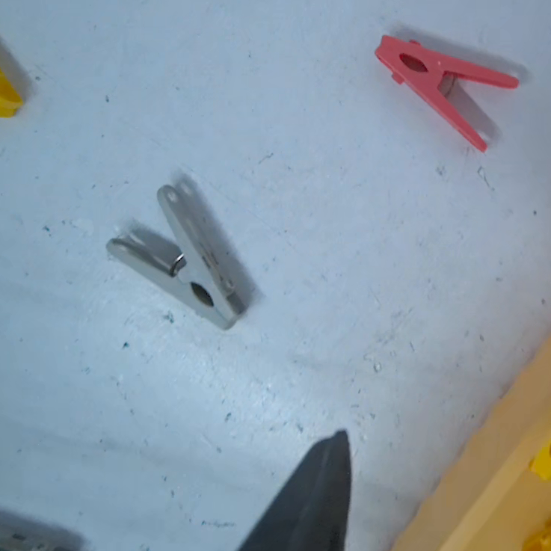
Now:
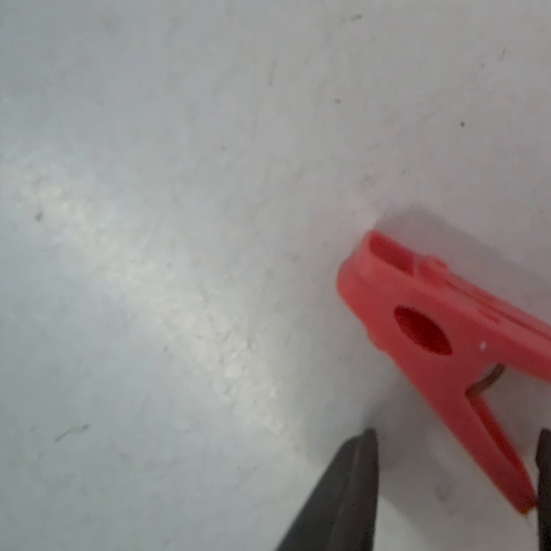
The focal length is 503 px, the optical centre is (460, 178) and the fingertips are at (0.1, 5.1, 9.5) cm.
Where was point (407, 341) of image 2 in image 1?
[407, 69]
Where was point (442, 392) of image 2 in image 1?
[426, 90]
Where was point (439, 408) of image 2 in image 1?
[426, 98]
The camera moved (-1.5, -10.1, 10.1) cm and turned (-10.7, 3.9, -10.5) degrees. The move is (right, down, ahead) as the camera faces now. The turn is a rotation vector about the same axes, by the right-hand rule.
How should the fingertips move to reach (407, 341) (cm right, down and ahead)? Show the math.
In image 1: (407, 69)
Lens distortion: small, but non-square pixels can throw off triangulation
Depth ≈ 8.2 cm
Right of the camera ≈ -0.9 cm
Down from the camera ≈ 2.5 cm
Offset = (right, down, depth) - fingertips = (-0.9, 2.5, 8.2) - (0.1, 5.1, 9.5) = (-1.0, -2.6, -1.3) cm
Would the fingertips close on that exact spot? no
